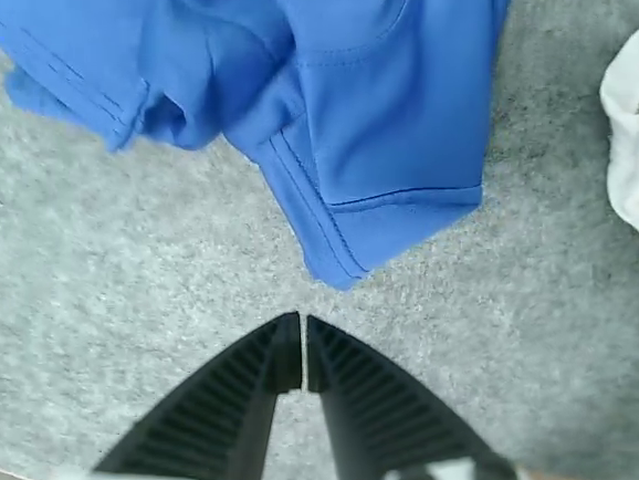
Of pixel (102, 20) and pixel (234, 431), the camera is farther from pixel (102, 20).
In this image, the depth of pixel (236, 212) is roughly 0.25 m.
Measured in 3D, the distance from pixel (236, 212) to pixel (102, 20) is 0.10 m.
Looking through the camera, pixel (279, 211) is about 0.24 m away.
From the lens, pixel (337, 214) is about 0.21 m away.
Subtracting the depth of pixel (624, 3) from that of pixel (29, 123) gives 0.05 m.
